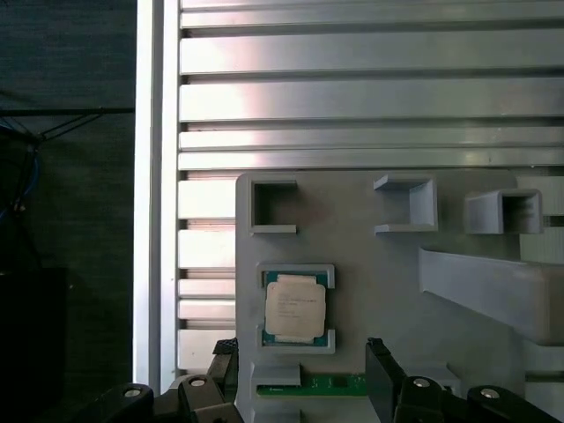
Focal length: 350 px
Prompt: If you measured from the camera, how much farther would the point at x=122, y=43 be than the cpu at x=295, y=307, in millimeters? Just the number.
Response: 927

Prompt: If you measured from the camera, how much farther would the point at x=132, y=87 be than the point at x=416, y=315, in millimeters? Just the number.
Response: 905

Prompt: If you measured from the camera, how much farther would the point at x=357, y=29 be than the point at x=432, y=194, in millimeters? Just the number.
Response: 56

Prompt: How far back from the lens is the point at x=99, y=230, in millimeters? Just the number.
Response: 1149

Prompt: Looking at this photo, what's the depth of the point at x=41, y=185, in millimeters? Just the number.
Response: 1167

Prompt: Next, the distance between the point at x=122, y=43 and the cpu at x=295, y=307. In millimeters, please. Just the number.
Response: 1259

